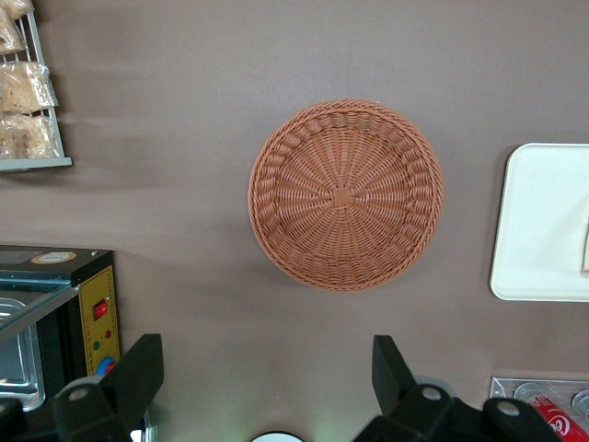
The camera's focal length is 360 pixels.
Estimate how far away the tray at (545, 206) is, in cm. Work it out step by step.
Physical size: about 26.8 cm
Opposite edges: (539, 144), (539, 300)
Size in pixels = 300 - 144 = 156 px
Distance = focal length * physical size / size in pixels = 360 * 26.8 / 156 = 61.8 cm
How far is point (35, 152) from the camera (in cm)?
54.4
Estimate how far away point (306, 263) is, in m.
0.591
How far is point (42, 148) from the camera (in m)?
0.545
